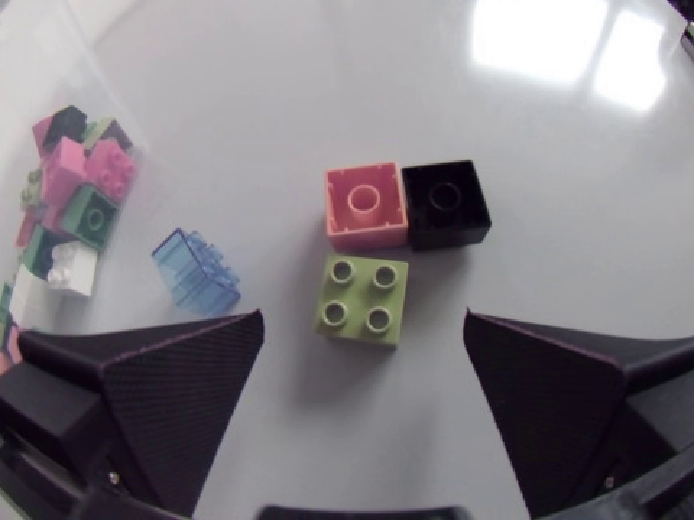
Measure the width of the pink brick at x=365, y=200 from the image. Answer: 0.032 m.
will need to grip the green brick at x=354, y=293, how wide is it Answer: 0.031 m.
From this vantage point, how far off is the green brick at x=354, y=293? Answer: 0.120 m.
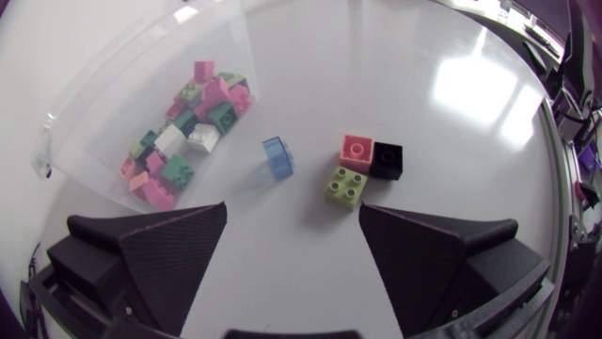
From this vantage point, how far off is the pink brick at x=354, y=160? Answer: 0.203 m.
